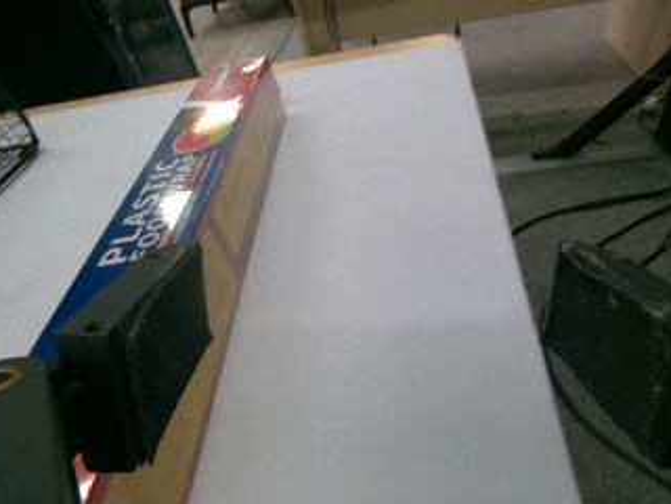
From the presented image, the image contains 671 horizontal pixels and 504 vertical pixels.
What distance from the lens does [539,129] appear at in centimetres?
144.7

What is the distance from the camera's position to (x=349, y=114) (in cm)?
36.6

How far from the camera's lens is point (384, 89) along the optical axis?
0.386 meters

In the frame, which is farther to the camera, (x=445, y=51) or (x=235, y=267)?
(x=445, y=51)

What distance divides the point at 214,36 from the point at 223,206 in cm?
295.4

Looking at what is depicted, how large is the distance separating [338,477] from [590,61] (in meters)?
1.968

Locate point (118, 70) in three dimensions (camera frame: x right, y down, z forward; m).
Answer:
(-0.728, -0.610, 1.548)

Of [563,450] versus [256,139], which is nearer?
[563,450]

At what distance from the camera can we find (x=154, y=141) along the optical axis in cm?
41.3

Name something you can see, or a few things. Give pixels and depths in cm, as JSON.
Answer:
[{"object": "box", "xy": [191, 198], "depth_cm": 22.3}]

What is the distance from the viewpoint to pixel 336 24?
893 millimetres

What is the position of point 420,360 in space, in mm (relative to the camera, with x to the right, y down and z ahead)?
(35, 45, 188)

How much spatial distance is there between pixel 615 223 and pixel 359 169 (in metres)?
1.047

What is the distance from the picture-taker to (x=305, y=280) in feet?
0.784

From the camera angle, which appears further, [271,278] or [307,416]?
[271,278]

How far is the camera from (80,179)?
0.392 m

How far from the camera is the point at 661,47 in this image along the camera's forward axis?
1355 mm

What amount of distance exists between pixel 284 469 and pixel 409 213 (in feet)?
0.488
